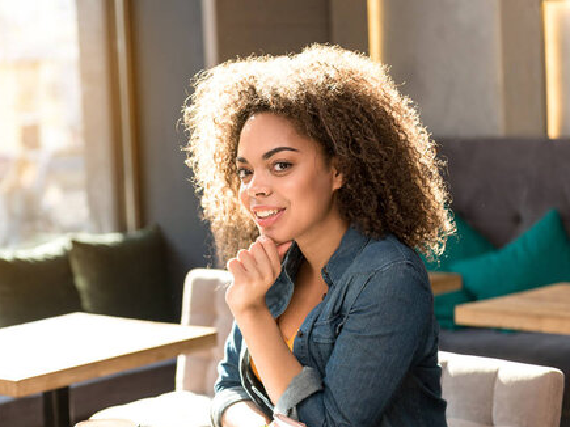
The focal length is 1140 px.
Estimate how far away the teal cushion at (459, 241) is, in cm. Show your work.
Endpoints: (468, 223), (429, 270)
Physical size ~ 25.0 cm
Size in pixels = sqrt((468 - 429)**2 + (270 - 223)**2) = 61 px
Depth = focal length * physical size / size in pixels = 1140 * 25.0 / 61 = 467.2 cm
